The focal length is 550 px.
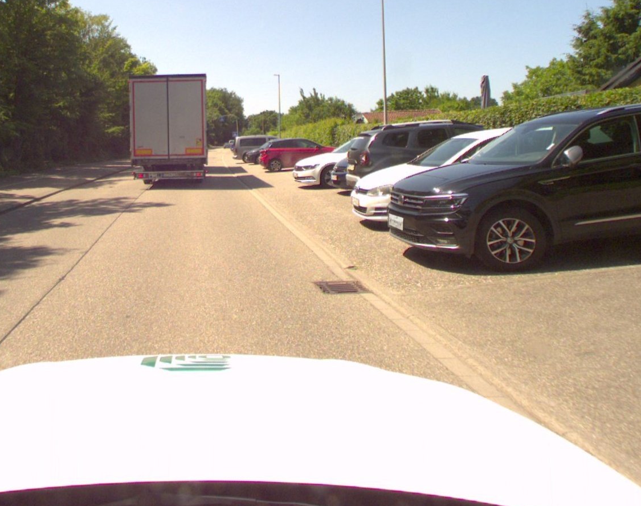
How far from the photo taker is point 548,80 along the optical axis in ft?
186

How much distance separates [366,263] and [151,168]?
14.7 metres

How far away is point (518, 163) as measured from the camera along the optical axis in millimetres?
6688

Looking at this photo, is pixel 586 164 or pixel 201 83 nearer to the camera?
pixel 586 164

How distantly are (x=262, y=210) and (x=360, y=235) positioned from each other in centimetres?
354

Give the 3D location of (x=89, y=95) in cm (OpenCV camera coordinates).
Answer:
(-1558, -1029, 3425)

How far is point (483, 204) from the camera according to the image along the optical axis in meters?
6.83

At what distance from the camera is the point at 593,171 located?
675cm

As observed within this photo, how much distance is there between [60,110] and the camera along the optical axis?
109ft

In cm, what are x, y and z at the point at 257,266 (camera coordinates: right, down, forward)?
(-80, 17, 680)

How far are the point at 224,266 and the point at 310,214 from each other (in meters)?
4.53

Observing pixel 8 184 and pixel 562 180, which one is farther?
pixel 8 184

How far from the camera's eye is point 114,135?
53.3 meters

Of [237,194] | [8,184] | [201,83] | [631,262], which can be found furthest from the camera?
[8,184]

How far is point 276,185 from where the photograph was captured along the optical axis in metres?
17.4

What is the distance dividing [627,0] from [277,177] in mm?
31303

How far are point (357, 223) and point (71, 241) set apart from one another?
4.72 m

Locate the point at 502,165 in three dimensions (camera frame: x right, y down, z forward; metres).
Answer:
(1.90, -0.98, 6.71)

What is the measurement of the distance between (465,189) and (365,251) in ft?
5.86

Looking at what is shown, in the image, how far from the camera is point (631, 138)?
712 centimetres

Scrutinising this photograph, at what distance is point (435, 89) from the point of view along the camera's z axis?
55705 millimetres

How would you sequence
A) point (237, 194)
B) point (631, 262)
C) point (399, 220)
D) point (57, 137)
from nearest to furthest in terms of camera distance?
point (631, 262) → point (399, 220) → point (237, 194) → point (57, 137)

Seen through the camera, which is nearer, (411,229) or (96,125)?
(411,229)
